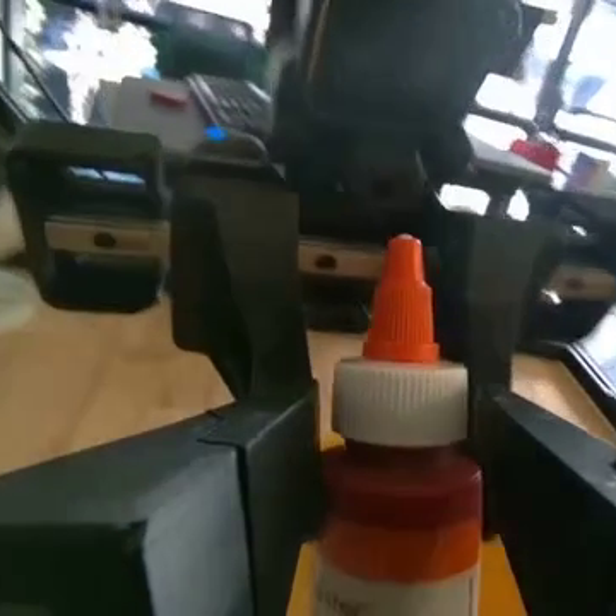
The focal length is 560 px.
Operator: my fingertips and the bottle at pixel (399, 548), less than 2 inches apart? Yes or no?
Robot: yes
